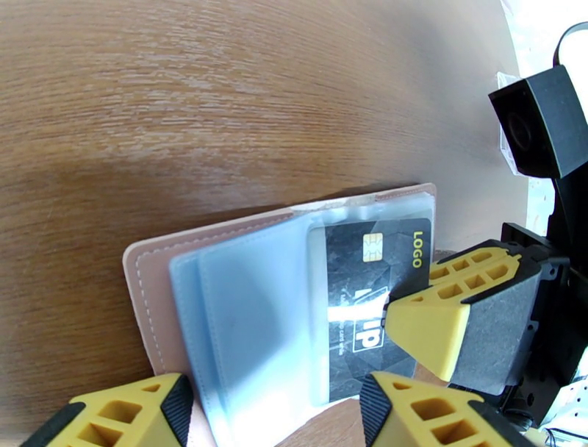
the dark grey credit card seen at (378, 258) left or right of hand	right
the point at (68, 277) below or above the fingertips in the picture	above
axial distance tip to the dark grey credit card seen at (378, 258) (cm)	4
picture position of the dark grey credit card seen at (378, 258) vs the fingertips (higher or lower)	higher
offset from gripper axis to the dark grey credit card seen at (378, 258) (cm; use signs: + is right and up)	(4, 2)
